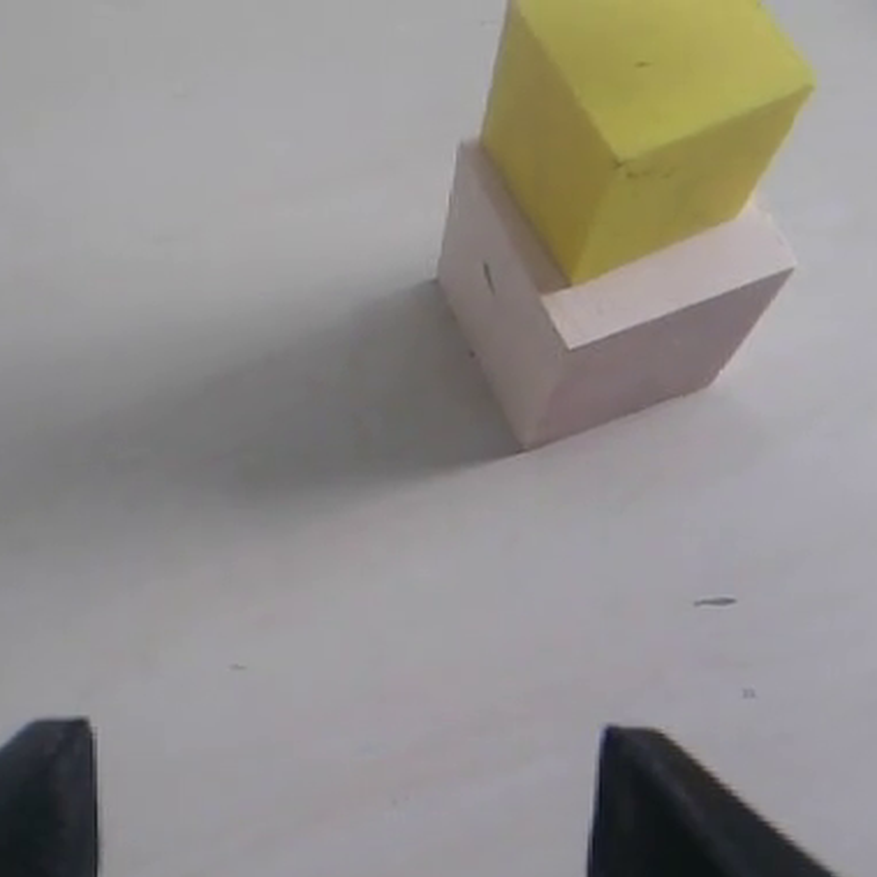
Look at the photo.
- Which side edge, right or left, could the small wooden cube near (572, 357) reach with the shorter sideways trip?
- right
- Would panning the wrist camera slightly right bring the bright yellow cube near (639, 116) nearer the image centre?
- yes
